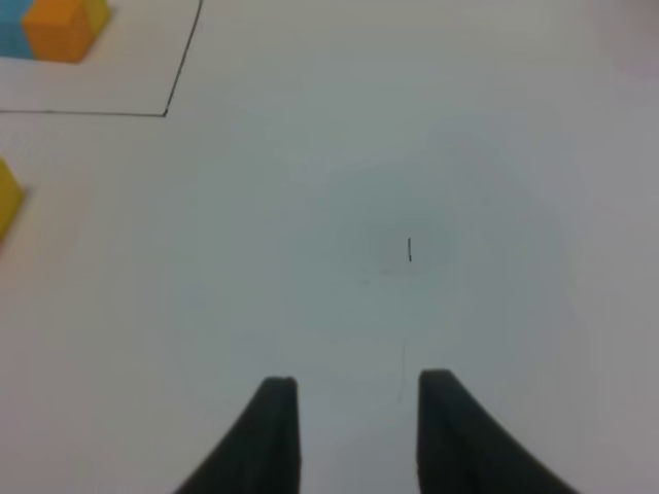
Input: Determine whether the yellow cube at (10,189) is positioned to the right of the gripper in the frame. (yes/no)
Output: No.
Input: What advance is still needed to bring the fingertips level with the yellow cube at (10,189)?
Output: Approximately 33.7 centimeters.
